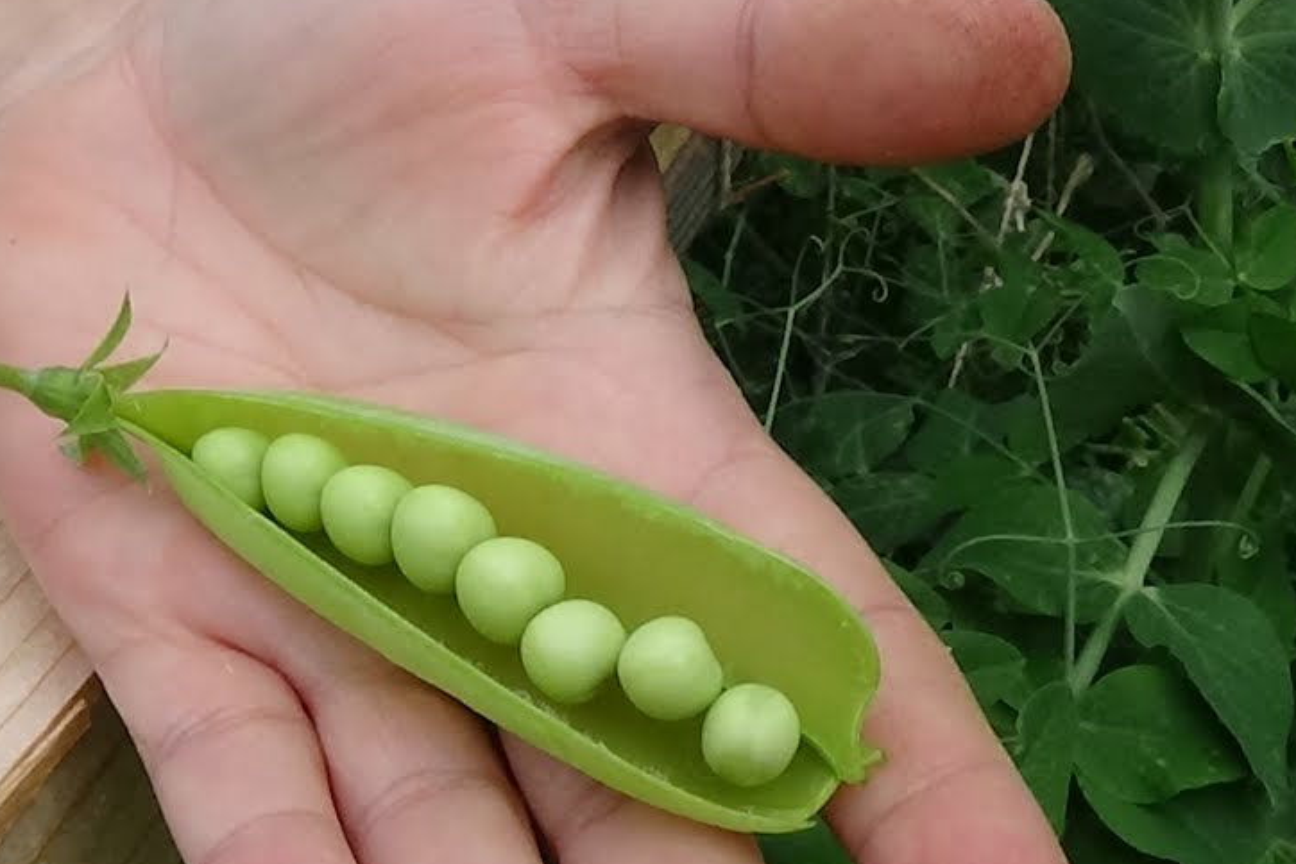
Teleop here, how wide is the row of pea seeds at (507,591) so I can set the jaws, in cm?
1.1
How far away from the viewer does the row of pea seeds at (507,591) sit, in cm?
31.0
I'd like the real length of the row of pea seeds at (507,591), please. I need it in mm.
76
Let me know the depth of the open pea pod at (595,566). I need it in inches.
12.5
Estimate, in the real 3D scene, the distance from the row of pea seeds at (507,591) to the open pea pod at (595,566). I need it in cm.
1.4
